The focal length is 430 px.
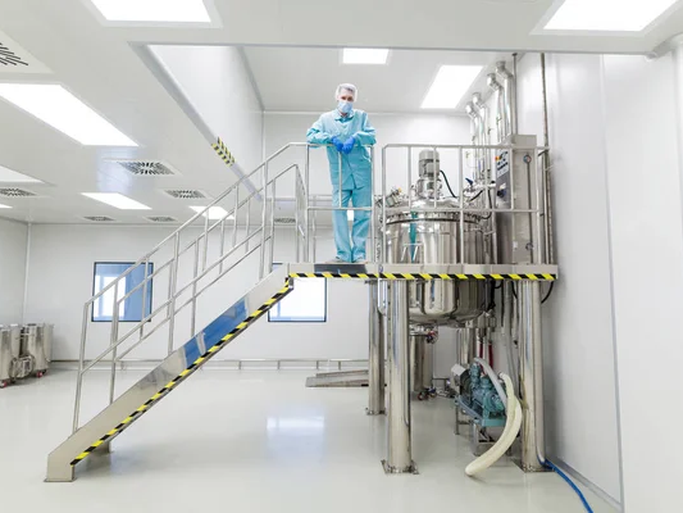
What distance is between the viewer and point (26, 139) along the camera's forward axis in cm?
432

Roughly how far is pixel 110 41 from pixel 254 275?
23.0 ft

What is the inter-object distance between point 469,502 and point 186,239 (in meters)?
8.05

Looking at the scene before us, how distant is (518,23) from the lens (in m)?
2.42

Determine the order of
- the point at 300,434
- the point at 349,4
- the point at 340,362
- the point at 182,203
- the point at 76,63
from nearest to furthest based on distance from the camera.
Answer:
the point at 349,4 → the point at 76,63 → the point at 300,434 → the point at 182,203 → the point at 340,362

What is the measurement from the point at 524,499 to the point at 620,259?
6.71 ft

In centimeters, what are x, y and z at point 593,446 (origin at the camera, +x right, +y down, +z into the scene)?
(211, 159, 358)

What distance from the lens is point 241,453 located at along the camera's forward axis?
441cm

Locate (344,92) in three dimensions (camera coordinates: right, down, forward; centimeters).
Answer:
(3, -171, 453)

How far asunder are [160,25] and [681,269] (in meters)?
3.21

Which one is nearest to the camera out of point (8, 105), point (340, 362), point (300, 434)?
point (8, 105)

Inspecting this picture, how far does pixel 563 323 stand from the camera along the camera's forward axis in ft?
13.4

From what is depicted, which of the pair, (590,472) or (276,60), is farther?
(276,60)

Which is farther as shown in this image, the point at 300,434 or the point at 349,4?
the point at 300,434

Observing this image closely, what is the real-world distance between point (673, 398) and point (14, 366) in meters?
9.76

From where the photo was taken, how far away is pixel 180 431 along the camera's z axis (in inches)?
201

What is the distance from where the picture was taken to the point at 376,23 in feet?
7.98

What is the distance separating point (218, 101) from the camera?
479 centimetres

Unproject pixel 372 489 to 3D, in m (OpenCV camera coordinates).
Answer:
(0.26, 1.93, 3.58)

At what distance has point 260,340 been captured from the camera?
363 inches

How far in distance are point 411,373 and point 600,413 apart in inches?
135

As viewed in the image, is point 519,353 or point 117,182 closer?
point 519,353

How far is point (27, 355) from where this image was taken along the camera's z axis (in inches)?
331
